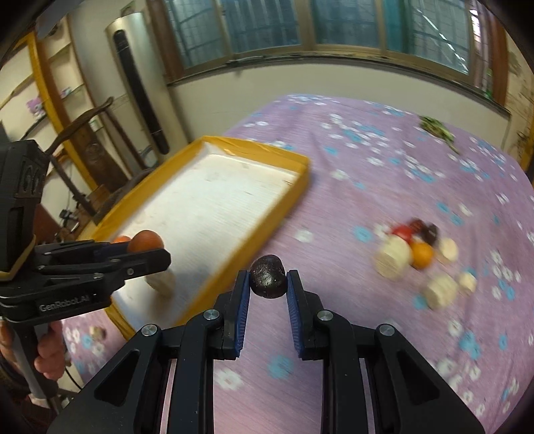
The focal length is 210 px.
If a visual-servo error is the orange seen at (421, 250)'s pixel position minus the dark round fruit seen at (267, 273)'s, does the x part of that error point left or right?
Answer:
right
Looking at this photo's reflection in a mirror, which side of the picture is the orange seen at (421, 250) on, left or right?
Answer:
left
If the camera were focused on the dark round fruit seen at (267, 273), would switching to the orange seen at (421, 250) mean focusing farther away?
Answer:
yes
